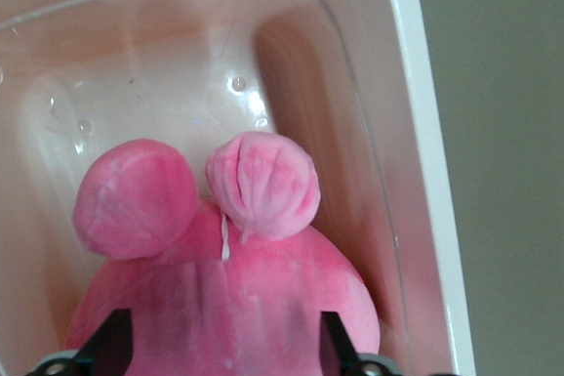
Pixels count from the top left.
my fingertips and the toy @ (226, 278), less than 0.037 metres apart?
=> Yes.
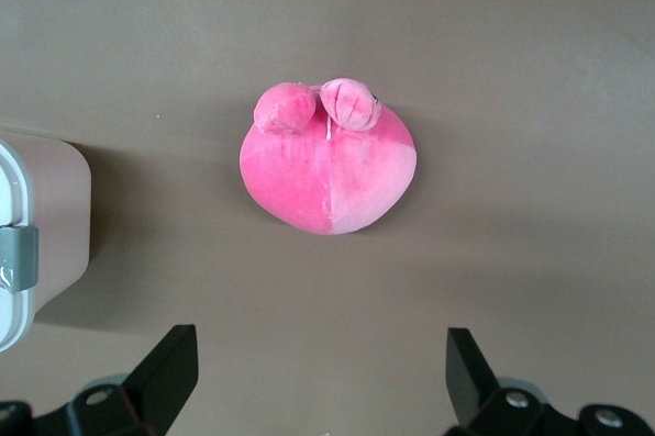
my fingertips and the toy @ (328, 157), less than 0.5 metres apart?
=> Yes.
